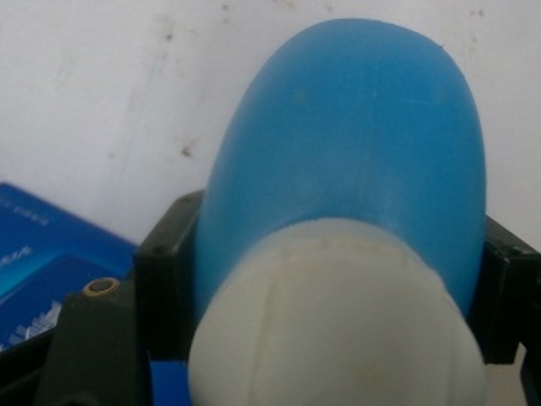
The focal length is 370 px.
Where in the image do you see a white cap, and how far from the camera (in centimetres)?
column 337, row 317, 5.4cm

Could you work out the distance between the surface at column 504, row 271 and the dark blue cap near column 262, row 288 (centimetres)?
Not in the image.

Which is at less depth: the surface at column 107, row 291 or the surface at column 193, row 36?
surface at column 107, row 291

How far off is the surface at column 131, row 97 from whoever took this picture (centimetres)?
25.6

